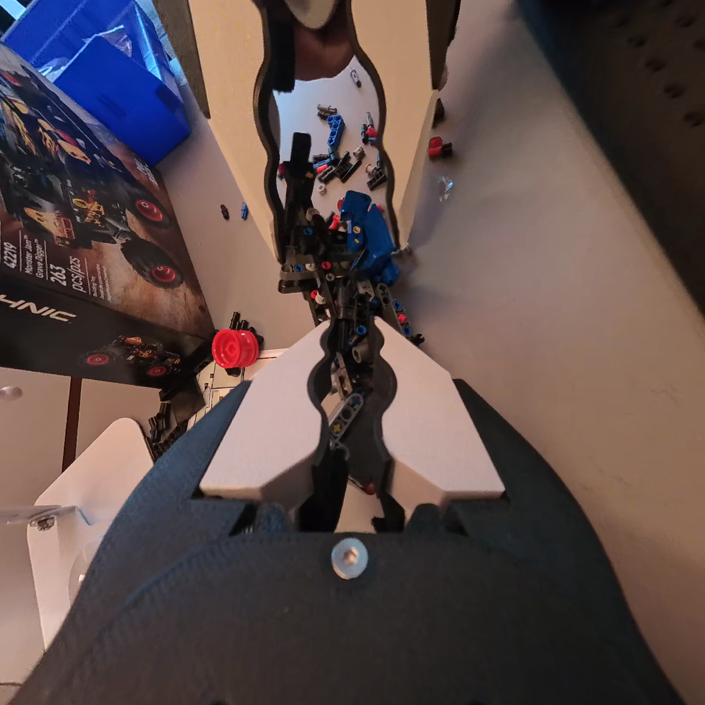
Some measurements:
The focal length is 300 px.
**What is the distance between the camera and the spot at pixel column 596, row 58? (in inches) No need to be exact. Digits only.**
7

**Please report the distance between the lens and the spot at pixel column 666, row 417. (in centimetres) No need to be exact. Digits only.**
15

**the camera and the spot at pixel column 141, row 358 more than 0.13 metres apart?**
yes

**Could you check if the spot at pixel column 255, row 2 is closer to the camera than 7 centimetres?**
no

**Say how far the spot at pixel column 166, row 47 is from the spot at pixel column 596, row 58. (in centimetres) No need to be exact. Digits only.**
54

